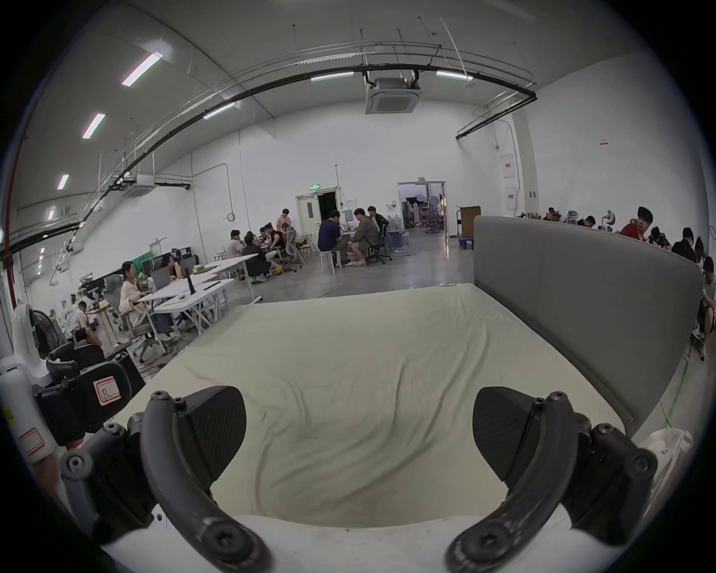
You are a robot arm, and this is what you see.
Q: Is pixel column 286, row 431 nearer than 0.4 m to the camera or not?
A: no
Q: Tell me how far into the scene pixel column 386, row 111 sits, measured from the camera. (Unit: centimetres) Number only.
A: 335.7
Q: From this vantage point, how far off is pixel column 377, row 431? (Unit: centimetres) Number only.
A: 50.9
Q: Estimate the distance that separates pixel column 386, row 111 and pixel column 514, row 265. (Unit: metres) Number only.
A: 4.247
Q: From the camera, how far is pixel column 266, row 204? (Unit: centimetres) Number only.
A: 668.2
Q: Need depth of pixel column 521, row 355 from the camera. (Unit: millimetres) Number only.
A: 660
